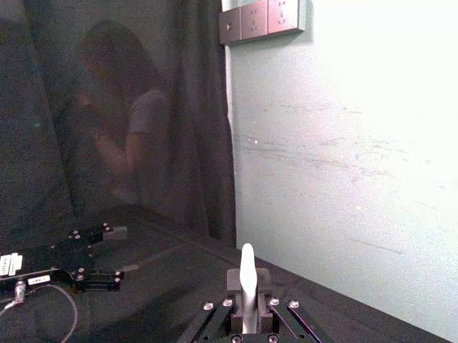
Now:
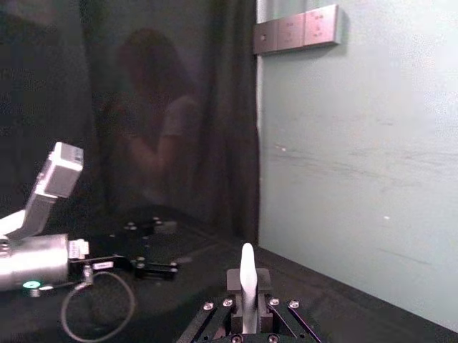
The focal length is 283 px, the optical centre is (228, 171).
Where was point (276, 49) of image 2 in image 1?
[242, 38]
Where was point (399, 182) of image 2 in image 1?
[369, 171]
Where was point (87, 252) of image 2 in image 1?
[20, 267]
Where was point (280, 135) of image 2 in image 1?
[251, 127]
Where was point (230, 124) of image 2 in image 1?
[199, 118]
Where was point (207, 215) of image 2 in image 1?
[181, 212]
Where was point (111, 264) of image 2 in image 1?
[47, 277]
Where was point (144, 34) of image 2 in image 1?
[101, 27]
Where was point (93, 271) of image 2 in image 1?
[26, 287]
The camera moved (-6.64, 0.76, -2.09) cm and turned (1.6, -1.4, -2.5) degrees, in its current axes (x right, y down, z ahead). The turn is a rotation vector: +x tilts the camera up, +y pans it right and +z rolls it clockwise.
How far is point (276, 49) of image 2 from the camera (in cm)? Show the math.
Match in image 1: (242, 38)
Lens distortion: small
Without the rotation = (242, 38) rotated by (-1.6, 1.4, 2.5) degrees = (254, 48)
Shift in x = 254 - 276 = -22 px
Pixels from centre = 254 - 228 = 26 px
Depth = (focal length * move right - pixels from centre * move ahead) / shift = (283 * (-6.64) - 26 * (-2.09)) / (-22) = (-1879.12 - (-54.34)) / (-22) = -1824.78 / (-22) = 82.9 cm
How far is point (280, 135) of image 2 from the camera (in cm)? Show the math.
Match in image 1: (251, 127)
Lens distortion: small
Without the rotation = (251, 127) rotated by (-1.6, 1.4, 2.5) degrees = (260, 136)
Shift in x = 260 - 280 = -20 px
Pixels from centre = 260 - 228 = 32 px
Depth = (focal length * move right - pixels from centre * move ahead) / shift = (283 * (-6.64) - 32 * (-2.09)) / (-20) = (-1879.12 - (-66.88)) / (-20) = -1812.24 / (-20) = 90.6 cm
